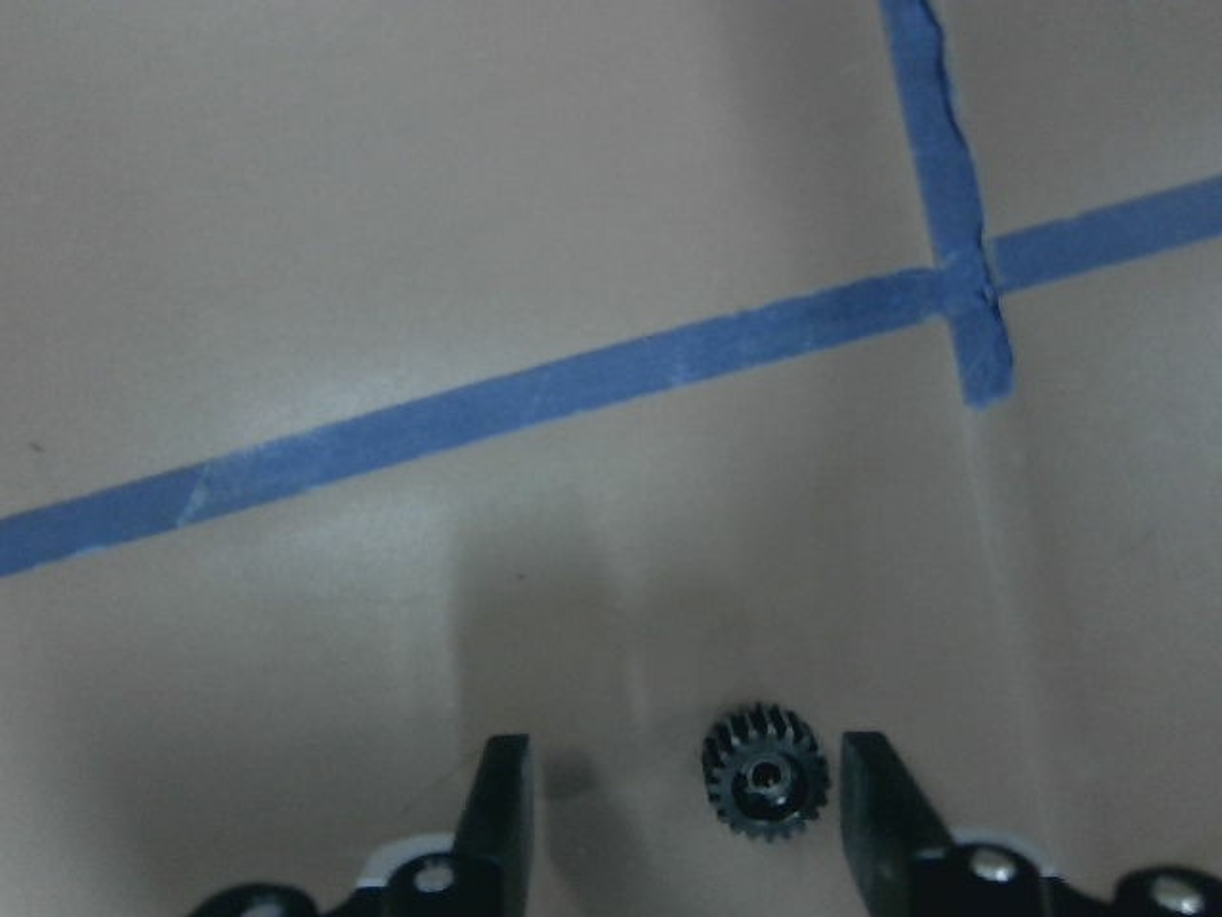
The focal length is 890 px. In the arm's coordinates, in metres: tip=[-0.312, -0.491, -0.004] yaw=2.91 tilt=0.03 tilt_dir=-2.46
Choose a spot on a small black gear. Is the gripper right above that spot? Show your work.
Small black gear: at (766, 765)
Where the gripper would land: (683, 772)
Error right in the picture ≈ 0.015 m
Error up in the picture ≈ 0.002 m
Picture right, in the arm's axes = (cos(yaw), sin(yaw)) = (cos(2.91), sin(2.91)) = (-0.973, 0.230)
Picture up, in the arm's axes = (-sin(yaw), cos(yaw)) = (-0.230, -0.973)
Move = error right * picture right + error up * picture up = 0.015 * (-0.973, 0.230) + 0.002 * (-0.230, -0.973) = (-0.015, 0.002) m
Target = tip + move = (-0.312, -0.491) + (-0.015, 0.002) = (-0.327, -0.489) m
Distance to move = sqrt((-0.015)^2 + 0.002^2) = 0.015 m
Lined up (within 0.02 m)? 0.015 < 0.02, so yes
